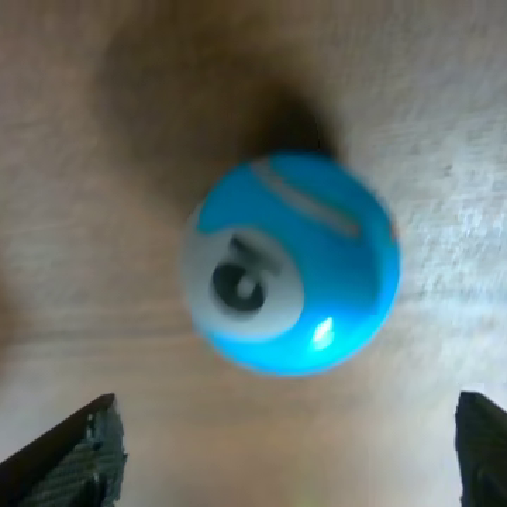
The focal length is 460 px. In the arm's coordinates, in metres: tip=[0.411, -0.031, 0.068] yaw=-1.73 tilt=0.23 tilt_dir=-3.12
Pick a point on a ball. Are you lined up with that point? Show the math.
Ball: pixel (292, 264)
Spot straight below the gripper: (274, 351)
Error right in the picture ≈ 0.005 m
Error up in the picture ≈ 0.021 m
Picture right, in the arm's axes = (cos(yaw), sin(yaw)) = (cos(-1.73), sin(-1.73)) = (-0.159, -0.987)
Picture up, in the arm's axes = (-sin(yaw), cos(yaw)) = (0.987, -0.159)
Move = error right * picture right + error up * picture up = 0.005 * (-0.159, -0.987) + 0.021 * (0.987, -0.159) = (0.020, -0.008) m
New position = tip + move = (0.411, -0.031) + (0.020, -0.008) = (0.431, -0.039) m
Length of the move = sqrt(0.020^2 + (-0.008)^2) = 0.022 m
Lined up (within 0.02 m)? 0.022 >= 0.02, so no
